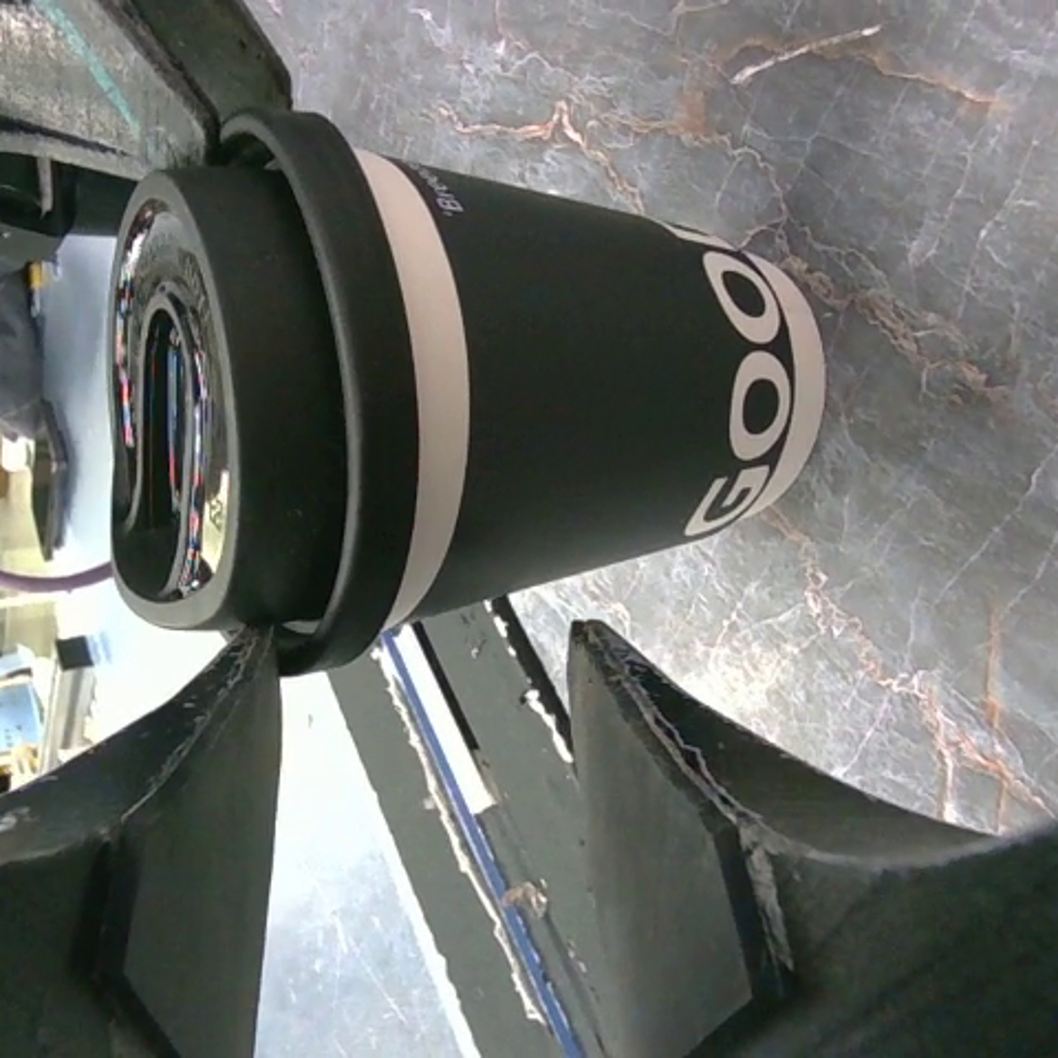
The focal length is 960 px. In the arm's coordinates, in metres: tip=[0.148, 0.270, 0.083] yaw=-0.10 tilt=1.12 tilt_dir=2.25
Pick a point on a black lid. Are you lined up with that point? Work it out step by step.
Black lid: at (247, 397)
Going straight down, the gripper lands at: (790, 564)
Offset right in the picture ~ 0.008 m, ignoring height (the point only appears left of the landing spot because of the viewpoint)
Offset up in the picture ~ 0.039 m
Picture right, in the arm's axes = (cos(yaw), sin(yaw)) = (cos(-0.10), sin(-0.10)) = (0.995, -0.100)
Picture up, in the arm's axes = (-sin(yaw), cos(yaw)) = (0.100, 0.995)
Move = offset right * picture right + offset up * picture up = 0.008 * (0.995, -0.100) + 0.039 * (0.100, 0.995) = (0.012, 0.038) m
New position = tip + move = (0.148, 0.270) + (0.012, 0.038) = (0.160, 0.308) m
Distance to move = sqrt(0.012**2 + 0.038**2) = 0.040 m
Lined up (within 0.02 m)? 0.040 >= 0.02, so no
